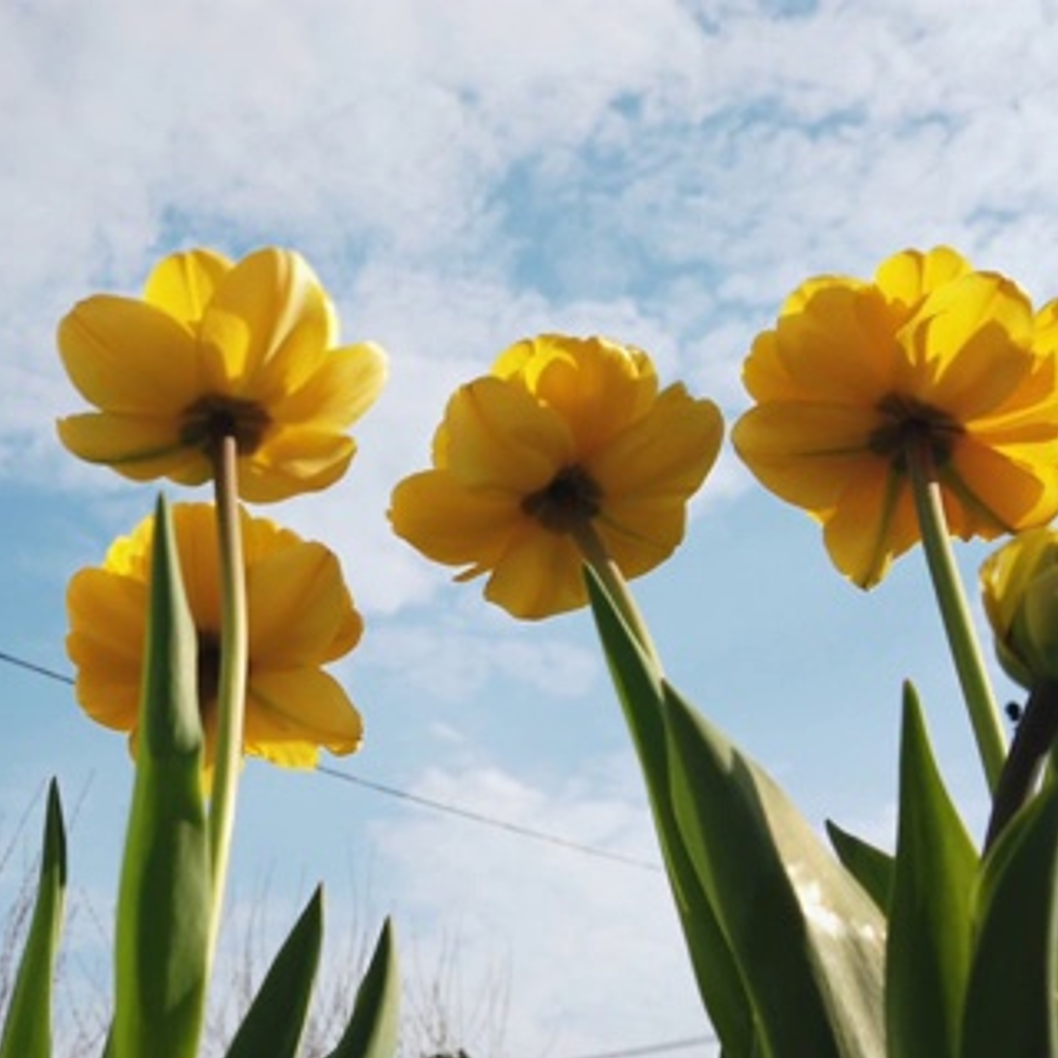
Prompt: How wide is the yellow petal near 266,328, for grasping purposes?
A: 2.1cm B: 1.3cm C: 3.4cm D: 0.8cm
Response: C

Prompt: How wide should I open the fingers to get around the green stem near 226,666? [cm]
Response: 0.6cm

